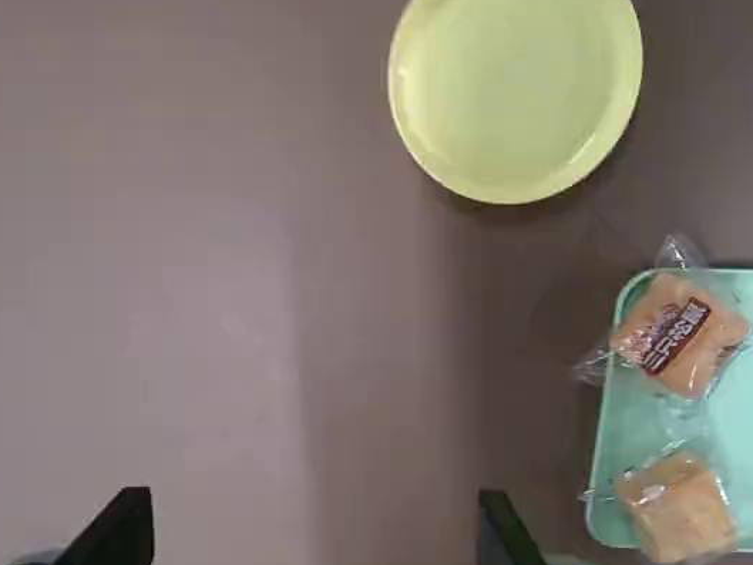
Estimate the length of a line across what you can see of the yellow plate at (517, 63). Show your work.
Physical size: about 18.5 cm
Edge pixels: (389, 86), (638, 86)
Apparent size = 638 - 389 = 249 px
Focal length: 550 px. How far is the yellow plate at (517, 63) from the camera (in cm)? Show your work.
Distance from the camera = focal length * physical size / apparent size = 550 * 18.5 / 249 = 40.9 cm
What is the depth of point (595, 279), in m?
0.463
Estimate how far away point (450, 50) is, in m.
0.417
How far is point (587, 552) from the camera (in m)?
0.529
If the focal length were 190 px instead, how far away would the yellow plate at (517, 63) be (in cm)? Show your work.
Distance from the camera = focal length * physical size / apparent size = 190 * 18.5 / 249 = 14.1 cm
